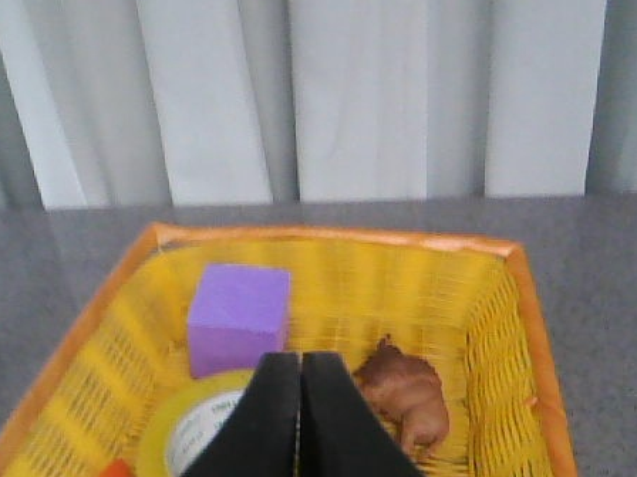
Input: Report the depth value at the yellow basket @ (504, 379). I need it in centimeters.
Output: Approximately 43.6 centimeters.
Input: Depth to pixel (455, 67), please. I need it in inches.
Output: 25.1 inches from the camera.
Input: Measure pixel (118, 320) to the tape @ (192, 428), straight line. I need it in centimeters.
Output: My estimate is 10.7 centimeters.
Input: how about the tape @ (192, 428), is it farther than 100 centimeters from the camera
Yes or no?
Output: No
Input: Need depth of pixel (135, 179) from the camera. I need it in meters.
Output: Maybe 0.725 meters.
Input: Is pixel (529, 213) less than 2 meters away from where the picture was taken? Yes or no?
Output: Yes
